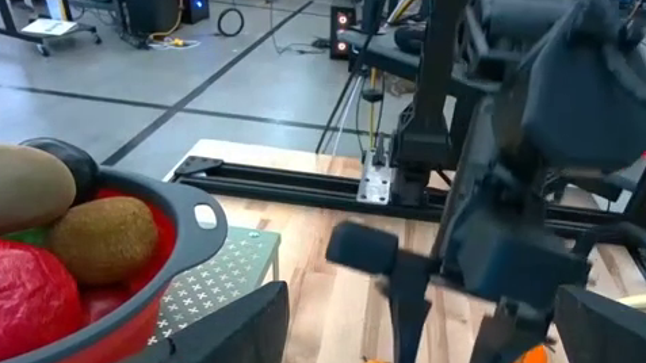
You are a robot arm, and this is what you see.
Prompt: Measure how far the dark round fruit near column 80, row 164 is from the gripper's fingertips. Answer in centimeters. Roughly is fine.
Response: 30

